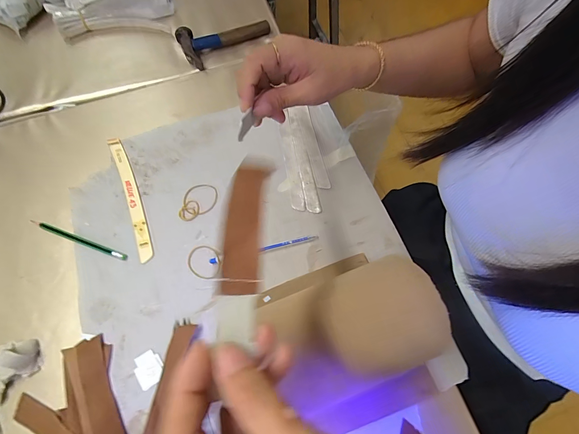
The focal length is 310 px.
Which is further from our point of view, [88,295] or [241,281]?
[88,295]

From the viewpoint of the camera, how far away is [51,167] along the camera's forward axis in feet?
1.48

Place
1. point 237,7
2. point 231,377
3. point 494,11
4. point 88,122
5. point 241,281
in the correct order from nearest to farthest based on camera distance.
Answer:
1. point 231,377
2. point 241,281
3. point 494,11
4. point 88,122
5. point 237,7

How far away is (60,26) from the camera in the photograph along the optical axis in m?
0.55

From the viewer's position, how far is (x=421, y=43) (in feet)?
1.14

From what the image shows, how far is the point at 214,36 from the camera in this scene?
54.4 centimetres

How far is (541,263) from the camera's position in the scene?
0.692 ft

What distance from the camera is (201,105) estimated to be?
49.6cm

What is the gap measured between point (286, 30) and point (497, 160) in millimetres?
1870

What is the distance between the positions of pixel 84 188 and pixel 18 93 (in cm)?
24.4

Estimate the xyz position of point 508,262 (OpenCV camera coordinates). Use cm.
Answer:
(16.3, 3.4, 23.3)

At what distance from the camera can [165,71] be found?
0.54 meters

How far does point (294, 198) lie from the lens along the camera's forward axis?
0.43 m

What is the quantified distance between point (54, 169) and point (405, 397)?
21.30 inches

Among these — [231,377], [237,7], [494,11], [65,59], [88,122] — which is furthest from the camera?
[237,7]

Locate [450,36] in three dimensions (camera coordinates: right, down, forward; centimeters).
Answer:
(17.9, -20.1, 35.0)

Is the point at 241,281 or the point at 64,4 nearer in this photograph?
the point at 241,281

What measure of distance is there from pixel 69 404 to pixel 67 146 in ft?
1.14

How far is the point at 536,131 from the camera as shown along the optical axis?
207mm

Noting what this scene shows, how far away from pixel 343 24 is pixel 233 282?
177.5 cm

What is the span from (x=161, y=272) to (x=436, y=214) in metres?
0.38

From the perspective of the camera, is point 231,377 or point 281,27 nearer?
point 231,377

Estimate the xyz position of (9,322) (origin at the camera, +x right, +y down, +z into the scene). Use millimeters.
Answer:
(-332, 125, 371)
